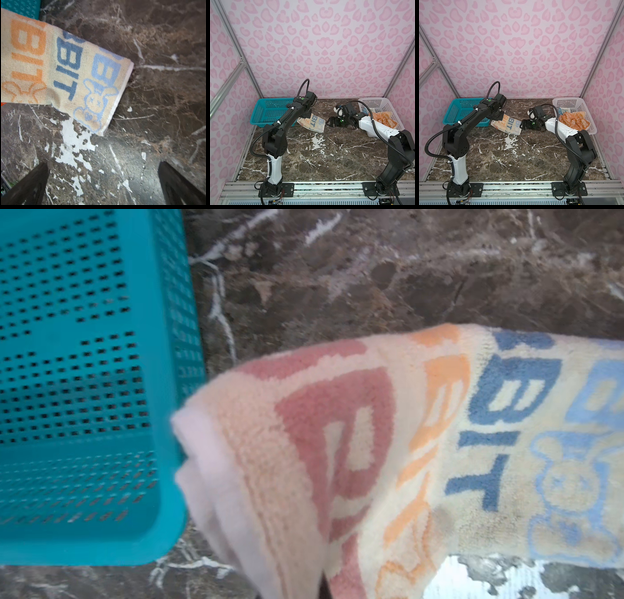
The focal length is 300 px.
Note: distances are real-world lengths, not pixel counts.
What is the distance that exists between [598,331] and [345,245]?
16.2 cm

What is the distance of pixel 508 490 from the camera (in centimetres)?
18.4

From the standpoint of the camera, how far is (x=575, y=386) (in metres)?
0.16

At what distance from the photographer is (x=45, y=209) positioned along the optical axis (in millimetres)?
228

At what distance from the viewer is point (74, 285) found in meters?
0.24

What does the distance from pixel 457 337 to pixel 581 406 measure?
9.3 centimetres

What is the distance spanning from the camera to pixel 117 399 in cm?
24.5

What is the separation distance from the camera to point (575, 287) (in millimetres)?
190

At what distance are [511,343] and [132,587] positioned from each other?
0.35 m

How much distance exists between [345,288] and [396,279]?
3.4cm

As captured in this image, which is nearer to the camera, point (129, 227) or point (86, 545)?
point (129, 227)

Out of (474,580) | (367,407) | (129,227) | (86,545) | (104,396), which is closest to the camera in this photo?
(367,407)

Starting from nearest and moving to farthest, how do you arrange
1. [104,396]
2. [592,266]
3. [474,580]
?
[592,266] < [474,580] < [104,396]

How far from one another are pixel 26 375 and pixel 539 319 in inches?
16.11

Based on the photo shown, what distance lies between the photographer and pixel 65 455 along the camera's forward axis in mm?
249

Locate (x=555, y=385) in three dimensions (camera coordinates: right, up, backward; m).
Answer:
(0.120, 0.009, -0.157)

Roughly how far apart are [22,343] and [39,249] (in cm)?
8.0

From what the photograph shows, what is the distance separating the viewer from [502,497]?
184 millimetres

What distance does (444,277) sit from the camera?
0.657ft

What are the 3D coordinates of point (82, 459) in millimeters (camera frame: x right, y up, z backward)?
(-192, -43, -237)

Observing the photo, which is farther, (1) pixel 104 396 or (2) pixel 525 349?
(1) pixel 104 396

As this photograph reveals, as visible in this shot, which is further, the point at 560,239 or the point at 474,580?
the point at 474,580

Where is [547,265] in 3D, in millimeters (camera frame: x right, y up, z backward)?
(142, 79, -191)
